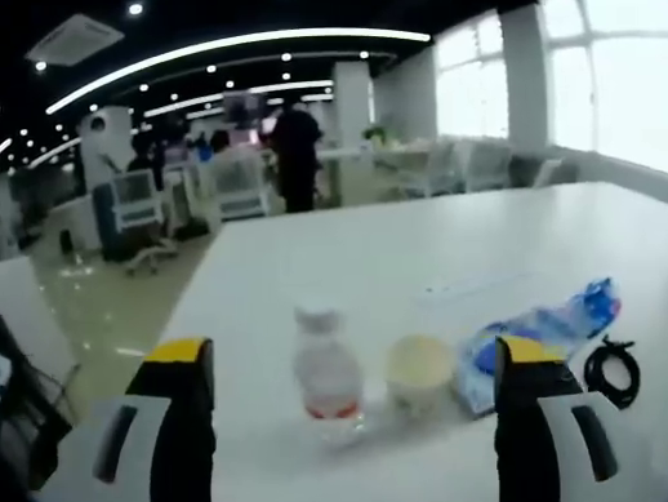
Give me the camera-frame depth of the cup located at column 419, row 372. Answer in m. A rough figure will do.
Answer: approx. 0.2 m
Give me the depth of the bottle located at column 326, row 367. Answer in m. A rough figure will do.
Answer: approx. 0.2 m
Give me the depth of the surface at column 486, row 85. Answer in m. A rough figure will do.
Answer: approx. 2.7 m
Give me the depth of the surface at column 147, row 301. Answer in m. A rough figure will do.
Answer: approx. 2.0 m
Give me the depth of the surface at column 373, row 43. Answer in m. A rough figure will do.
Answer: approx. 4.1 m
